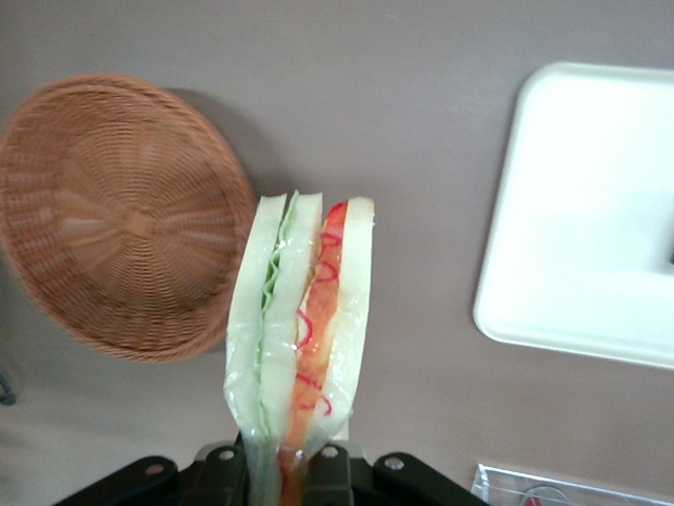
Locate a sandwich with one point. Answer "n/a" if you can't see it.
(300, 337)
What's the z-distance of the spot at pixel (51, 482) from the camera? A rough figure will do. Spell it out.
Sixty-one centimetres.
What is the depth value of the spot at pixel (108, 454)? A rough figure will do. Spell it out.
Fifty-seven centimetres.
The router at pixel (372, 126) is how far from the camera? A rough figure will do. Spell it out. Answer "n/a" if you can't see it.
n/a
